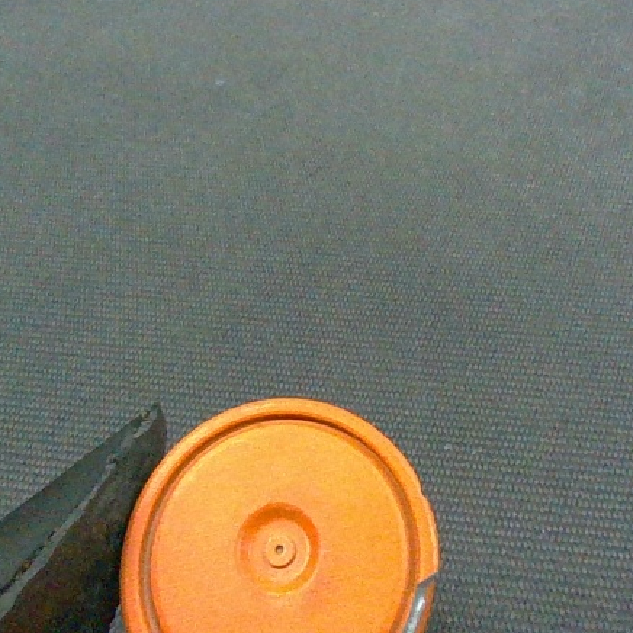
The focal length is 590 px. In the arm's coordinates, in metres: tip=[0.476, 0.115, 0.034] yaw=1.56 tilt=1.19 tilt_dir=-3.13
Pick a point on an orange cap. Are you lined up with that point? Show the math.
Orange cap: pixel (278, 539)
Going straight down, the gripper lands at: (380, 544)
Gap right in the image ~ -0.016 m
Gap up in the image ~ -0.021 m
Image right, in the arm's axes = (cos(yaw), sin(yaw)) = (cos(1.56), sin(1.56)) = (0.011, 1.000)
Image up, in the arm's axes = (-sin(yaw), cos(yaw)) = (-1.000, 0.011)
Move = gap right * image right + gap up * image up = -0.016 * (0.011, 1.000) + (-0.021) * (-1.000, 0.011) = (0.021, -0.016) m
New position = tip + move = (0.476, 0.115) + (0.021, -0.016) = (0.497, 0.099) m
Length of the move = sqrt(0.021**2 + (-0.016)**2) = 0.026 m
Lined up (within 0.02 m)? 0.026 >= 0.02, so no
